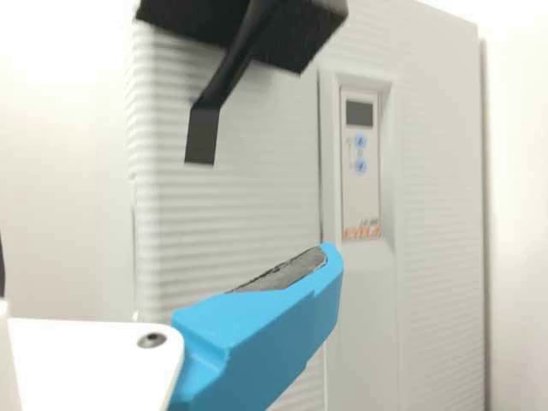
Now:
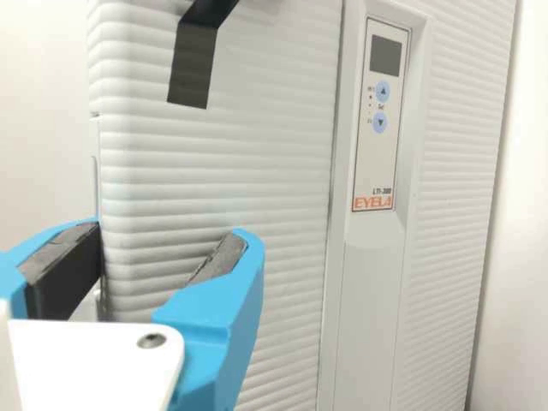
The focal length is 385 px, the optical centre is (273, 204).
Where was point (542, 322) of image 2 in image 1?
[543, 338]
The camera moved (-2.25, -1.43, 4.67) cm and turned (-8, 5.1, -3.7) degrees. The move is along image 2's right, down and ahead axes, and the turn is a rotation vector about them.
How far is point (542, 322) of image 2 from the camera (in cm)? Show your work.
Match in image 1: (543, 338)
Lens distortion: small
Without the rotation = (543, 338) rotated by (8, -5.1, 3.7) degrees = (479, 289)
Parallax in x = 479 - 542 = -63 px
Pixels from centre = 479 - 273 = 206 px
Depth = (focal length · move right - pixels from centre · move ahead) / parallax = (385 · (-2.25) - 206 · 4.67) / (-63) = (-866.25 - 962.02) / (-63) = -1828.27 / (-63) = 29.0 cm
